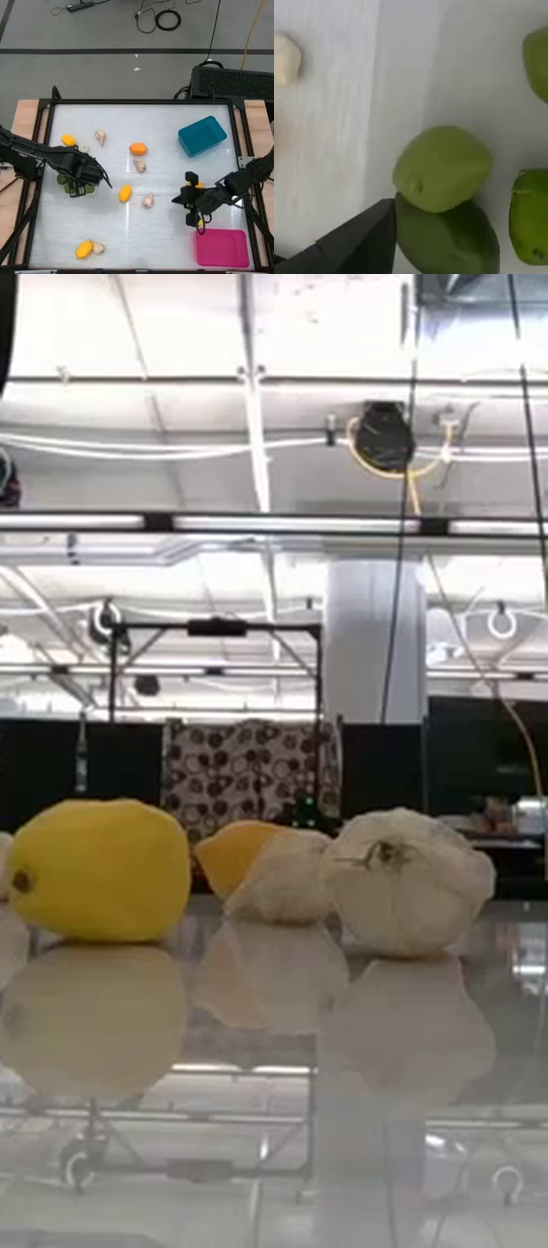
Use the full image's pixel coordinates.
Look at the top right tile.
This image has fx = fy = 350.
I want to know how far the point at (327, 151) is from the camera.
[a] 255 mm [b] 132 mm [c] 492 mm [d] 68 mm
[a]
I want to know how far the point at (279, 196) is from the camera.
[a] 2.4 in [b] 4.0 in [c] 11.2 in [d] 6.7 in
[c]
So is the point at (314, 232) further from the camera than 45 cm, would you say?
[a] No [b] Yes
[a]
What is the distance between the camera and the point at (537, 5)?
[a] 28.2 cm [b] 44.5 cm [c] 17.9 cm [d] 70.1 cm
[c]
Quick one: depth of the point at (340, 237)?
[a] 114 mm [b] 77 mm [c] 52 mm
[b]
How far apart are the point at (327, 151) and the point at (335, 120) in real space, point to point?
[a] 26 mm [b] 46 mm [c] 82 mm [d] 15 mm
[a]
